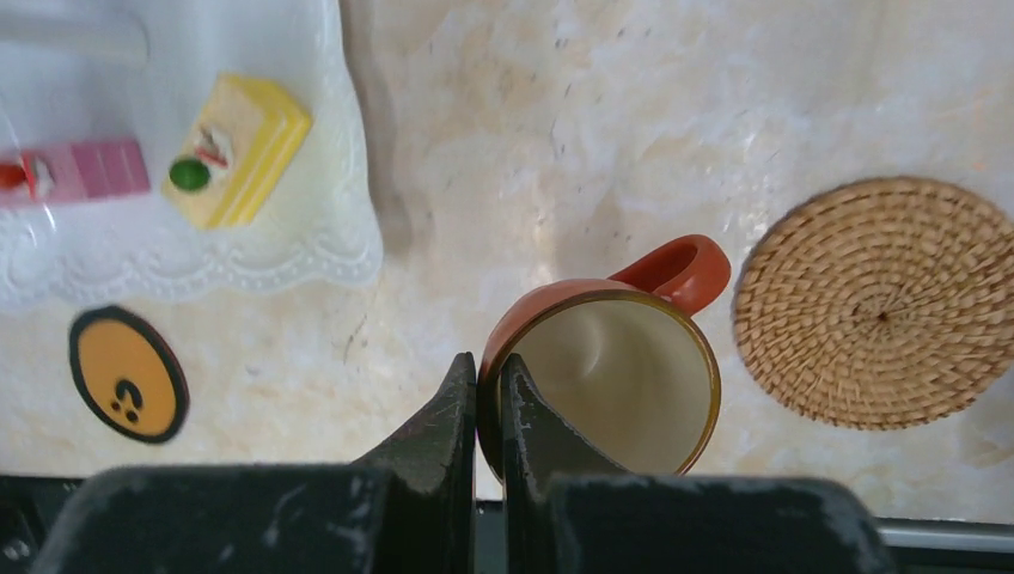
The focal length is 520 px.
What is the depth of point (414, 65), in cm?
22.4
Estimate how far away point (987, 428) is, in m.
0.22
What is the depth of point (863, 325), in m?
0.21
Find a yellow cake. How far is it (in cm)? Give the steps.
Pixel: (251, 126)
Edge pixels: (198, 228), (274, 82)
Apparent size = sqrt((274 - 198)^2 + (228 - 82)^2) = 165 px
True size ≈ 7.2 cm
Depth = focal length * true size / apparent size = 520 * 7.2 / 165 = 22.7 cm
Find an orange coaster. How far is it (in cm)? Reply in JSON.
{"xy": [124, 367], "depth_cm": 30.9}
